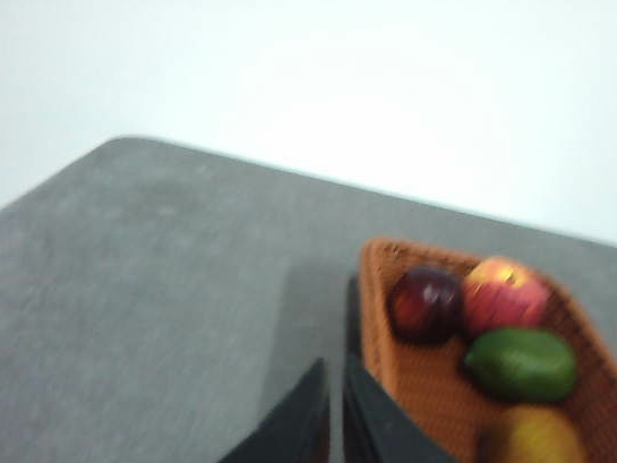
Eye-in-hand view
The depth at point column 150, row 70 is 69.8 centimetres.
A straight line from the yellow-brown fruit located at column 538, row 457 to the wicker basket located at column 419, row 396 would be 10.2 centimetres long.
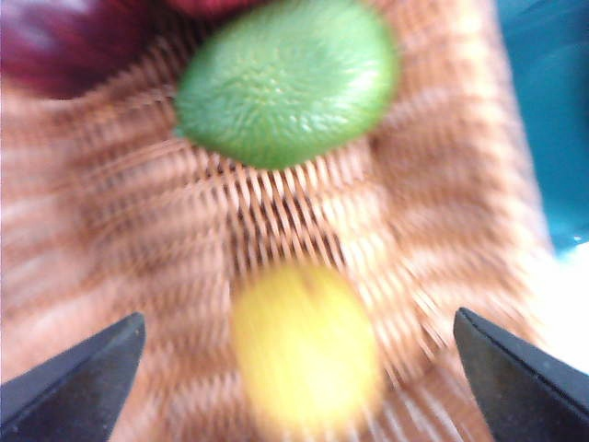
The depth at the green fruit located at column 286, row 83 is 14.3 centimetres.
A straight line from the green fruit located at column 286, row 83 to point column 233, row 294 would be 10.3 centimetres long.
